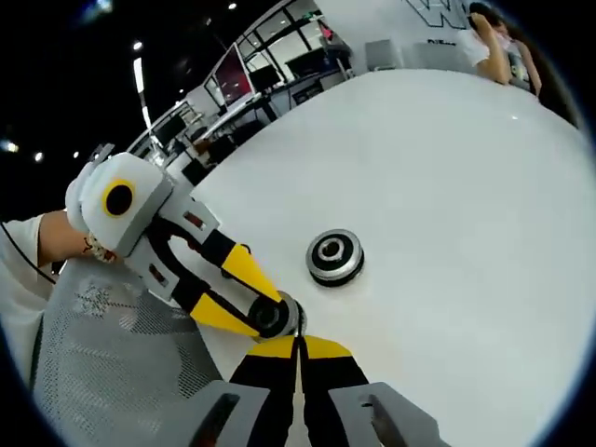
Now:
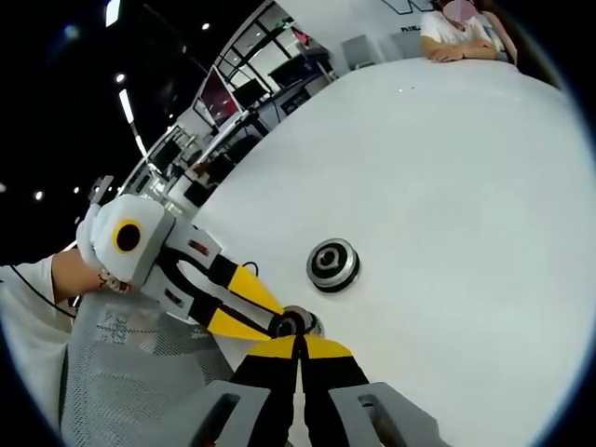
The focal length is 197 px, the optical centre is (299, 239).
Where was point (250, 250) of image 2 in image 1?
[244, 233]
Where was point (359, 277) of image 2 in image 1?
[362, 273]
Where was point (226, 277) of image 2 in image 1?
[221, 255]
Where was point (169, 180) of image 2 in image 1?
[170, 155]
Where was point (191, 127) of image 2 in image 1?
[199, 104]
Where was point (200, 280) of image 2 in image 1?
[189, 259]
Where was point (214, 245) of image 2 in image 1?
[212, 219]
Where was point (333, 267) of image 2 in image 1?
[336, 260]
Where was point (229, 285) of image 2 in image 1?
[223, 264]
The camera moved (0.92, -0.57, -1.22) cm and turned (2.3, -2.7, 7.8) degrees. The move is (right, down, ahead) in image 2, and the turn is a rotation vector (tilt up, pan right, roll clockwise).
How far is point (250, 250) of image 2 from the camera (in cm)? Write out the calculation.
Same point in image 1: (244, 233)
Lens distortion: small
Corrected for the turn = (244, 233) rotated by (-2.3, 2.7, -7.8) degrees = (254, 248)
Parallax in x = 254 - 250 = 4 px, too small to triangulate
Depth by eye ~ 25.4 cm
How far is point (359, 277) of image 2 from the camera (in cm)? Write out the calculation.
Same point in image 1: (362, 273)
Lens distortion: small
Corrected for the turn = (362, 273) rotated by (-2.3, 2.7, -7.8) degrees = (378, 272)
Parallax in x = 378 - 359 = 19 px
Pixels from centre = 378 - 299 = 79 px
Depth = (focal length * move right - pixels from centre * move ahead) / parallax = (197 * 0.92 - 79 * (-1.22)) / 19 = (181.24 - (-96.38)) / 19 = 277.62 / 19 = 14.6 cm
